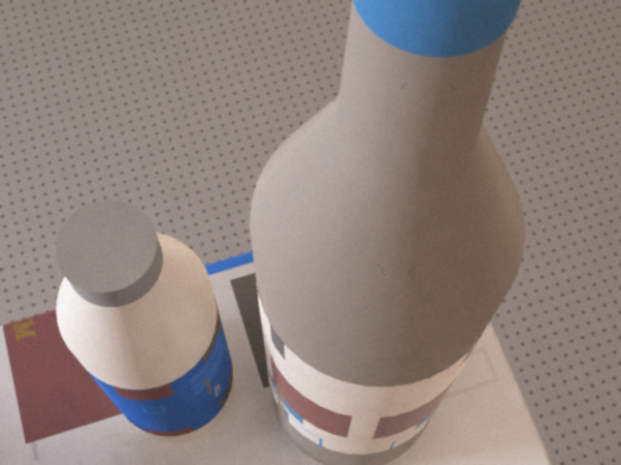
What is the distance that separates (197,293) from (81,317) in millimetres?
39

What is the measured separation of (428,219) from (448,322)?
0.125ft

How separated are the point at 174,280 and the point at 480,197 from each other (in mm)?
120

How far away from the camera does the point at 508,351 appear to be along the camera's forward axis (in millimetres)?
1384

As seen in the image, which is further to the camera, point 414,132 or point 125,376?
point 125,376

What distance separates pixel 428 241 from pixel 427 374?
6.8 centimetres

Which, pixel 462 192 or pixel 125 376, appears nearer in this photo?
pixel 462 192

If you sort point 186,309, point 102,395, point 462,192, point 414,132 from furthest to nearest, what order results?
point 102,395 → point 186,309 → point 462,192 → point 414,132

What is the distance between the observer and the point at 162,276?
28.4 cm

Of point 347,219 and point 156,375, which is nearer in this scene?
point 347,219

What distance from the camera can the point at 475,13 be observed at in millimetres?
142

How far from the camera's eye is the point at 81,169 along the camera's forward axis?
1507 mm

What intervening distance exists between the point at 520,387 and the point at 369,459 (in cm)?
103.4

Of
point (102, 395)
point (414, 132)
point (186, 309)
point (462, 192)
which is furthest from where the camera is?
point (102, 395)

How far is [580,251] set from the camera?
145.4cm

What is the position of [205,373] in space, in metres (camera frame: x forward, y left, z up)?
(0.338, 0.040, -0.053)

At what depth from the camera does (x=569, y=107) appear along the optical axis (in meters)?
1.56

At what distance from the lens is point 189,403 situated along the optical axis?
0.35 m

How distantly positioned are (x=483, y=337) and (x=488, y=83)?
274mm

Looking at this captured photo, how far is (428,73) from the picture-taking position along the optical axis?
0.516 ft

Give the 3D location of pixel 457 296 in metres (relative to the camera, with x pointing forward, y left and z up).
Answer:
(0.223, -0.037, -0.016)

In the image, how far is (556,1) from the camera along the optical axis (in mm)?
1658

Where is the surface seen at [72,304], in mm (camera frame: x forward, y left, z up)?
(290, 77, -23)
